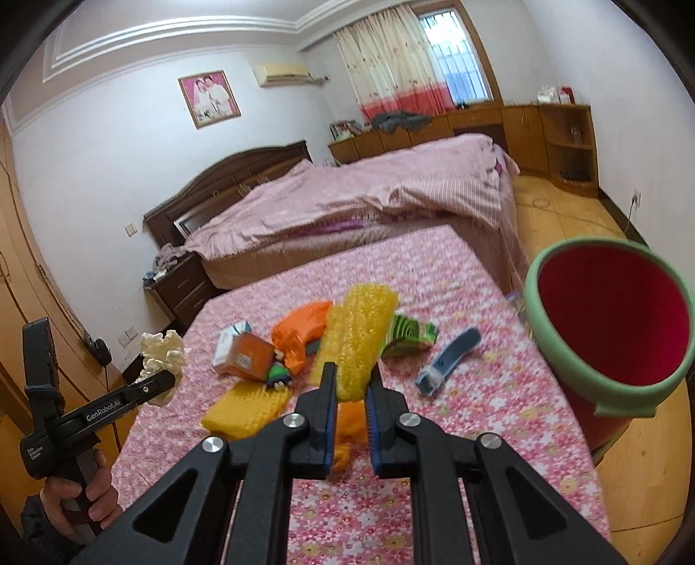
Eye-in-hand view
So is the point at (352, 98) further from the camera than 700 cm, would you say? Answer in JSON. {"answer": false}
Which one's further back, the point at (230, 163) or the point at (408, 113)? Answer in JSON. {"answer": "point at (408, 113)"}
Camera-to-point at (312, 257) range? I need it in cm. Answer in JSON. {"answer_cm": 109}
